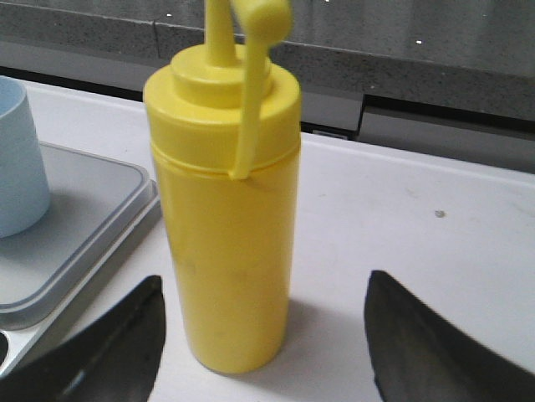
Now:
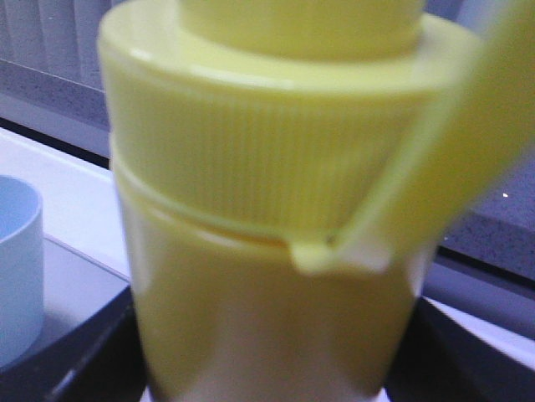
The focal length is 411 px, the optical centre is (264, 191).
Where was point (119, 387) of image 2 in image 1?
on the gripper
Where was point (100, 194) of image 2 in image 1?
[65, 109]
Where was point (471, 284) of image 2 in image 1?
[398, 124]
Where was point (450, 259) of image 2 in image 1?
[380, 106]
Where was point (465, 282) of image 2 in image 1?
[394, 124]
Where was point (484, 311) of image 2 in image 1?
[412, 145]
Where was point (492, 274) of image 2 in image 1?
[415, 112]
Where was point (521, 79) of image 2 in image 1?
out of view
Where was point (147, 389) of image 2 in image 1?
on the gripper
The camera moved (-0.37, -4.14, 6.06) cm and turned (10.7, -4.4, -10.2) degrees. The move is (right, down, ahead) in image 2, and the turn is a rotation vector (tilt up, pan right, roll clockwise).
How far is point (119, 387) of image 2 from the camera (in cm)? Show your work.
Match in image 1: it moves with the camera, so can't triangulate
Estimated depth ≈ 6.4 cm
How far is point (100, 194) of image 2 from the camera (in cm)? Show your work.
Match in image 1: (65, 109)
Lens distortion: small
Without the rotation = (65, 109) rotated by (-10.7, 4.4, 10.2) degrees = (117, 159)
Shift in y = 159 - 194 = -35 px
Pixels from centre = 159 - 191 = -32 px
Depth = (focal length · move down - pixels from centre · move ahead) / shift = (411 · (-4.14) - (-32) · 6.06) / (-35) = (-1701.54 - (-193.92)) / (-35) = -1507.62 / (-35) = 43.1 cm
